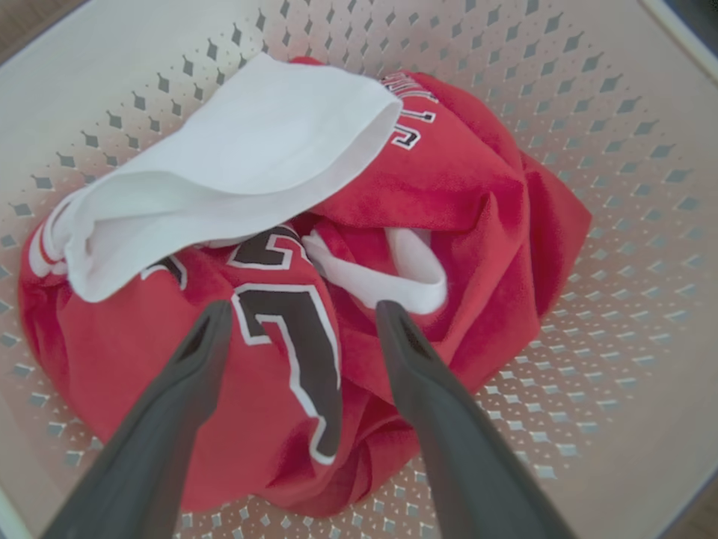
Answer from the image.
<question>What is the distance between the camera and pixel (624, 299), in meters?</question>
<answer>Maybe 0.185 m.</answer>
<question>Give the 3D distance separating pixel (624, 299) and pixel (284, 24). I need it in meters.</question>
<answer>Around 0.203 m, point to point.</answer>
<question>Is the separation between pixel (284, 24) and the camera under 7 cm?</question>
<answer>No</answer>
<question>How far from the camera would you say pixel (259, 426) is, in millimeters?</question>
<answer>It's 106 mm away.</answer>
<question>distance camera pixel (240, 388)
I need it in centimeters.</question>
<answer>That's 10.7 cm.</answer>
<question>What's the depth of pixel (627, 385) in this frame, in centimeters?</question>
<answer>15.4 cm from the camera.</answer>
